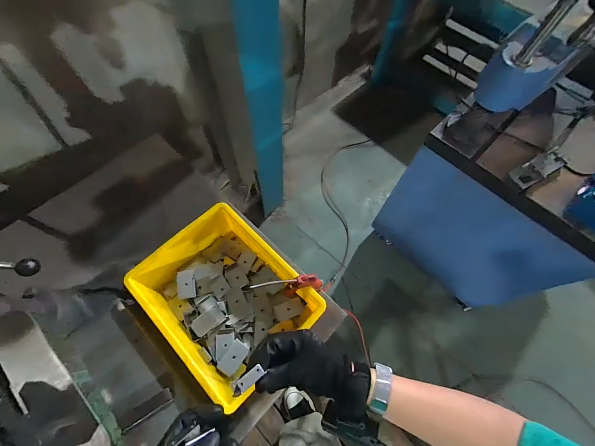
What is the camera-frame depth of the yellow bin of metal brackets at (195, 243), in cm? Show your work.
Opposite edges: (131, 269), (252, 392)
Real size across the line of sight ≈ 38.0 cm
Size in pixels = √((252 − 131)² + (392 − 269)²) = 173 px
Focal length ≈ 270 px
Distance = focal length × real size / size in pixels = 270 × 38.0 / 173 = 59.3 cm
